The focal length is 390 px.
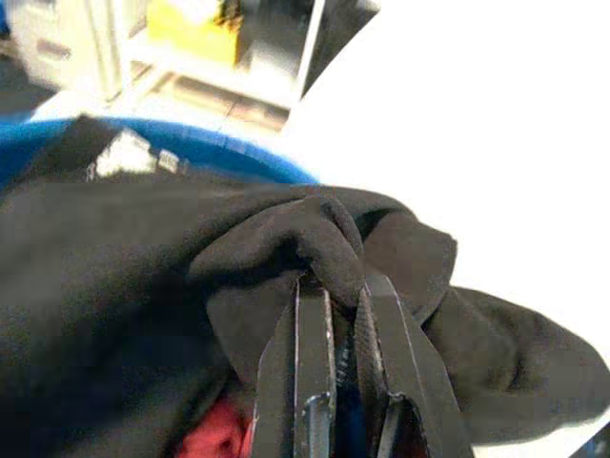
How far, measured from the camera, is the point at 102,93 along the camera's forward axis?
3.871ft

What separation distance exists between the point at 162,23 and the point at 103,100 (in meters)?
0.30

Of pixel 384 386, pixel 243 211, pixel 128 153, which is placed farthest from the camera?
pixel 128 153

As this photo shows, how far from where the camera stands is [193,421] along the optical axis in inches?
5.13

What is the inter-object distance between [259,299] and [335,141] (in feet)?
0.72

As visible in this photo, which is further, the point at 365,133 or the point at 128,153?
the point at 365,133

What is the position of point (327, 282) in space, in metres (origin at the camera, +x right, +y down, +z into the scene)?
(0.005, 0.013, 0.087)

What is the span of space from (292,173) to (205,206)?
0.486 ft

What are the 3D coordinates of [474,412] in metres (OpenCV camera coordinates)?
(0.053, 0.058, 0.119)

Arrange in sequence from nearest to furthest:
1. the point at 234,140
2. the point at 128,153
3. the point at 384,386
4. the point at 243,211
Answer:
the point at 384,386
the point at 243,211
the point at 128,153
the point at 234,140

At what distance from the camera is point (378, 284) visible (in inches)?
3.45

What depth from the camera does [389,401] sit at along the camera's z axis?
0.208 ft

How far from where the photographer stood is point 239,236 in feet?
0.34

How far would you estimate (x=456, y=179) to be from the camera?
23.8 centimetres

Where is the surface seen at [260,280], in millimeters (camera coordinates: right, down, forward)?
(-12, 14, 104)

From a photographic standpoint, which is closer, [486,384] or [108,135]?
[486,384]

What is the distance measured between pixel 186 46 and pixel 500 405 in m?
1.19

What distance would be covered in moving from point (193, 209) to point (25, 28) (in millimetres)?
1385

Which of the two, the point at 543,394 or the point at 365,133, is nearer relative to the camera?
the point at 543,394

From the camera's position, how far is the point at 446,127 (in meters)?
0.24

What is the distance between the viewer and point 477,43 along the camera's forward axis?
0.23 metres

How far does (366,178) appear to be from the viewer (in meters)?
0.28
